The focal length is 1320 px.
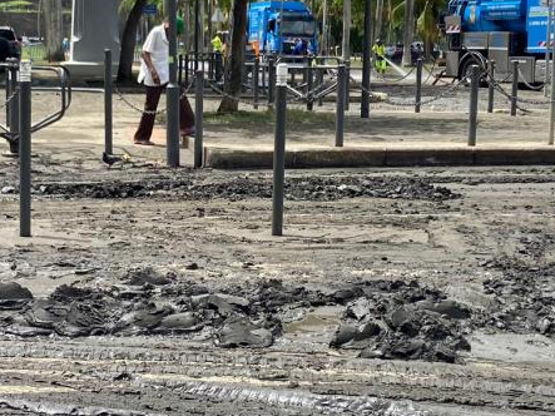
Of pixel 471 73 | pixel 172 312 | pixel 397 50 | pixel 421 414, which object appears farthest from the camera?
pixel 397 50

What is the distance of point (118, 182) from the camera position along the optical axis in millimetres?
13105

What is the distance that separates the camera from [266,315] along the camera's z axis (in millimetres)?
7091

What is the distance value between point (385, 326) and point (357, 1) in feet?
196

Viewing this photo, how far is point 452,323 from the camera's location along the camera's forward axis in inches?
274

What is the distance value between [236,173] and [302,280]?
21.2 ft

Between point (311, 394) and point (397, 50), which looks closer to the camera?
point (311, 394)

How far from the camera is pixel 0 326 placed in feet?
22.1

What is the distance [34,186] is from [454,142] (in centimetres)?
684

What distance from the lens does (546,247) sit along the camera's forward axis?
382 inches

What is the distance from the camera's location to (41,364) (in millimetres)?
6049

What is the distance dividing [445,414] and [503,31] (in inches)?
1278

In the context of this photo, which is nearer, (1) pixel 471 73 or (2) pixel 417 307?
(2) pixel 417 307

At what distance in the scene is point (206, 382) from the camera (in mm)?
5800

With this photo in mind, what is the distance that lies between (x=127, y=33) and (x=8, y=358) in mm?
30862

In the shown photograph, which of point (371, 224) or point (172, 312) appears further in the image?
point (371, 224)

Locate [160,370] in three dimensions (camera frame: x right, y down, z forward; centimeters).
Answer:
(-53, 74, 599)

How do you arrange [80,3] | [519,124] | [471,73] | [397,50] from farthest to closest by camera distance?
1. [397,50]
2. [80,3]
3. [519,124]
4. [471,73]

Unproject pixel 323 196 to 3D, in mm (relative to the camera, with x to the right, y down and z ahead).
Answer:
(436, -113, 12538)

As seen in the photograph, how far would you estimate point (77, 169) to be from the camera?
566 inches

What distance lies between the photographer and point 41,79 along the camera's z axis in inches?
1316

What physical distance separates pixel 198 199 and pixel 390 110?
12867mm

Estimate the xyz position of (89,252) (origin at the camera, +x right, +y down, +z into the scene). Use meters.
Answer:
(-1.30, 0.31, 9.06)
